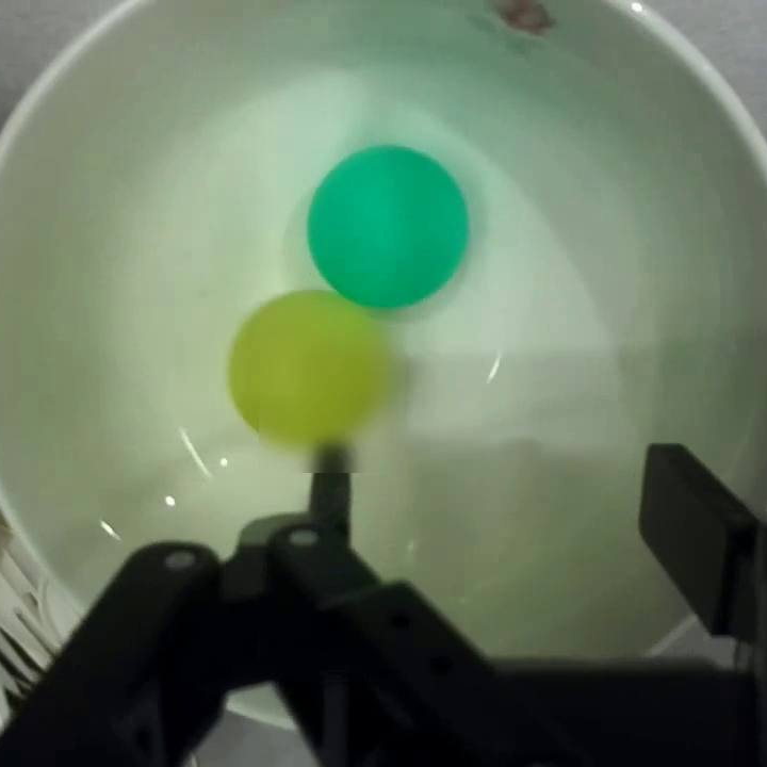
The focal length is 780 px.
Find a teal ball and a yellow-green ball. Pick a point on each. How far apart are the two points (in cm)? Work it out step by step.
Teal ball: at (388, 227), depth ≈ 20.8 cm
Yellow-green ball: at (308, 368), depth ≈ 22.4 cm
Difference across the image ≈ 4.3 cm
Depth difference = 22.4 − 20.8 = 1.6 cm
Straight-line distance = √(difference across the image² + depth difference²) = √(4.3² + 1.6²) = 4.6 cm
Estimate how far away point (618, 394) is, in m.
0.210
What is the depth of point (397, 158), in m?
0.203
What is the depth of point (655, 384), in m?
0.196
